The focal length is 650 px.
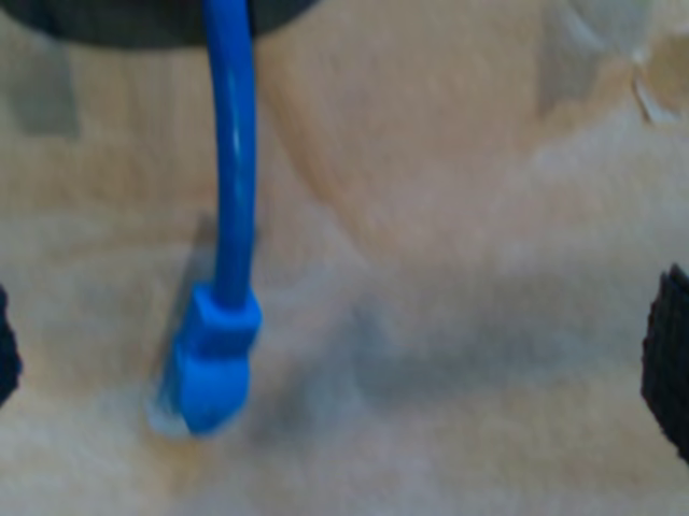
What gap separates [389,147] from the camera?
0.407 feet

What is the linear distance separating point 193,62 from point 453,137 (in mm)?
49

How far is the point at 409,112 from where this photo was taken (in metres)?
0.121

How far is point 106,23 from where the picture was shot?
0.108 meters

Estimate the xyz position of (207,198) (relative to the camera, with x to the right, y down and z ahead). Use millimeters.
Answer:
(-27, -11, 124)

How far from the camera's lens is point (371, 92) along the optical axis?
0.391 ft

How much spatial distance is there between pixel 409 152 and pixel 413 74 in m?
0.014

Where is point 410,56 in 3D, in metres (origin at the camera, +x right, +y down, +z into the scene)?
(0.010, -0.035, 0.117)

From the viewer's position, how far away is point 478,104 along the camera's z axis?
0.122 meters

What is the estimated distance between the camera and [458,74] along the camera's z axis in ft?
0.390

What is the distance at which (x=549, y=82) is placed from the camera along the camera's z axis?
0.397ft

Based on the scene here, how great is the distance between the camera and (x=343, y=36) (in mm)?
114

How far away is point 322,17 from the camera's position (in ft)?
0.369

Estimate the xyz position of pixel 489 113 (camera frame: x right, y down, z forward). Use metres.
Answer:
(0.025, -0.027, 0.122)

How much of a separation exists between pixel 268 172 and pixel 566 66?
0.058 m
